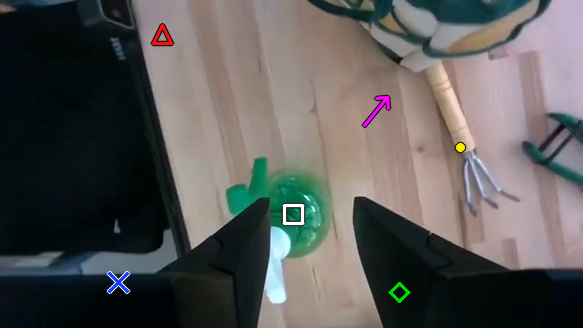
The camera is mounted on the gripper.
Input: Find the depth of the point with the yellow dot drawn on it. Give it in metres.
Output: 0.302 metres
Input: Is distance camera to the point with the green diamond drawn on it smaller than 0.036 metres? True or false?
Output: false
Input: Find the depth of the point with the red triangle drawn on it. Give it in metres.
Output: 0.338 metres
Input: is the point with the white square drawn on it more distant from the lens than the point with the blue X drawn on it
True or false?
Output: true
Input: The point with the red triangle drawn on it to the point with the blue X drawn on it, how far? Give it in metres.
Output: 0.366 metres
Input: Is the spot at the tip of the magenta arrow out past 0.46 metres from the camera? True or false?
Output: false
